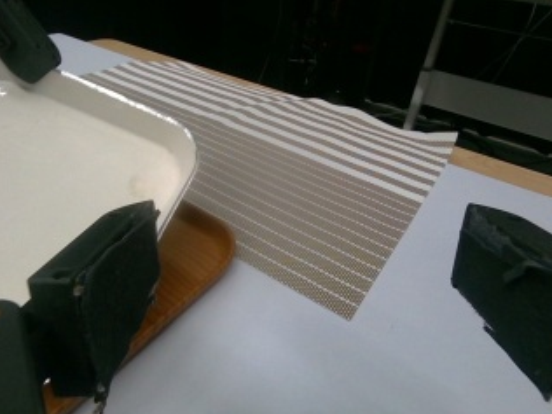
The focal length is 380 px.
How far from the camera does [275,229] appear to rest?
0.908ft

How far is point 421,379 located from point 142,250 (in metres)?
0.172

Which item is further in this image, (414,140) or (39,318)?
(414,140)

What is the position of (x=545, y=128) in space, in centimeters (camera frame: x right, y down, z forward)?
(98.1, -28.6, 138.9)

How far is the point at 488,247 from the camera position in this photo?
78 mm

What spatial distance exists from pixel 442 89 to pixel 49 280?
170.2cm

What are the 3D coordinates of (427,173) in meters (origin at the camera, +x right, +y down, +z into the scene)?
(0.145, -0.032, 0.366)

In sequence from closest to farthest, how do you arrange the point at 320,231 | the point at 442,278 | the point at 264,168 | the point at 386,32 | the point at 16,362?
the point at 16,362
the point at 442,278
the point at 320,231
the point at 264,168
the point at 386,32

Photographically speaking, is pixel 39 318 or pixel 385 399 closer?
pixel 39 318

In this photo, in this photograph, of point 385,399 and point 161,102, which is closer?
point 385,399

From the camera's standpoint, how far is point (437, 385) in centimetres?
19.2

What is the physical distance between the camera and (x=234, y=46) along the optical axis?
1.622m

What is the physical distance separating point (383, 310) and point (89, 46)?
61.5 centimetres

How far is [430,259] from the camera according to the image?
0.268 meters

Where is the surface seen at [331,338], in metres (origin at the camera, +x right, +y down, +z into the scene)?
(0.030, 0.072, 0.208)

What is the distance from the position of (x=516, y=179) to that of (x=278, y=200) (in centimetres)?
25.6

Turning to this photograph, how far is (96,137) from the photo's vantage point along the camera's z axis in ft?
0.713

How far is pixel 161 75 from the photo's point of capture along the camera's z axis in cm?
52.1

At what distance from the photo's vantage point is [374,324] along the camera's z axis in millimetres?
218

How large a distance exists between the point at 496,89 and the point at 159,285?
155.8 cm

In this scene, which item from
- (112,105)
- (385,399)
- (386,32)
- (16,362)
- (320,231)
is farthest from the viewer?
(386,32)

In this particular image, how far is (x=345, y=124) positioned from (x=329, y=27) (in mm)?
1590

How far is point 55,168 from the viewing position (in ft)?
0.665
